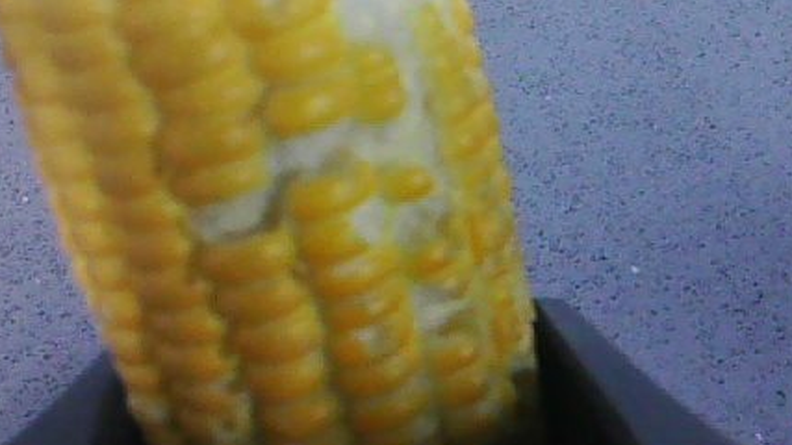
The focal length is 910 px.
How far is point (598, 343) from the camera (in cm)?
9.8
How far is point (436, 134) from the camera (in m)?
0.09
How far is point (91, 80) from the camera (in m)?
0.08
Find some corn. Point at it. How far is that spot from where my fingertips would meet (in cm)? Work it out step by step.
Where the fingertips would meet: at (344, 369), depth ≈ 12.0 cm
Corn: at (234, 19), depth ≈ 7.5 cm
Forward = object depth - fingertip depth = 7.5 - 12.0 = -4.5 cm
Right of the fingertips ≈ -0.9 cm
Down from the fingertips ≈ -4.0 cm
Straight-line distance = sqrt(forward^2 + right^2 + down^2) = sqrt((-4.5)^2 + (-0.9)^2 + (-4.0)^2) = 6.1 cm
